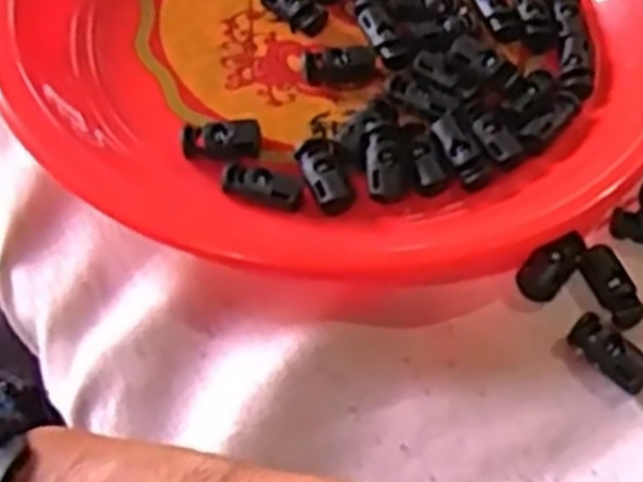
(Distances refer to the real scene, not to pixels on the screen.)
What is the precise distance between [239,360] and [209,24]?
144 millimetres

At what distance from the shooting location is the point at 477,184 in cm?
35.5

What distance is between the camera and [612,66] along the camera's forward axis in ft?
1.271

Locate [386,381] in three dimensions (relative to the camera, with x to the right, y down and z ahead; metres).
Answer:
(0.020, 0.042, 0.316)

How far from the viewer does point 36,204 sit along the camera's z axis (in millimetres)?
341

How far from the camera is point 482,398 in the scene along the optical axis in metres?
0.317

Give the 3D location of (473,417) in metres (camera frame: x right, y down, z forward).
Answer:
(0.046, 0.052, 0.314)

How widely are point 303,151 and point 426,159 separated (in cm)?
4.2

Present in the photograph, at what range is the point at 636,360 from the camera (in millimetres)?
314

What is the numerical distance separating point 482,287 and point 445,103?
0.235ft

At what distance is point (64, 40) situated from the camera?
1.254ft

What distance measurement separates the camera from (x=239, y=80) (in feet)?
1.255

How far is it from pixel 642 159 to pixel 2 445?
219 millimetres

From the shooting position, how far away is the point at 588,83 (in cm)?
37.9

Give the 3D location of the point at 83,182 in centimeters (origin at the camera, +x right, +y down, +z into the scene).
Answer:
(-7.4, -1.9, 32.5)

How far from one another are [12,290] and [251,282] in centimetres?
7.5

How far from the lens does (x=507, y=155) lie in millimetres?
359
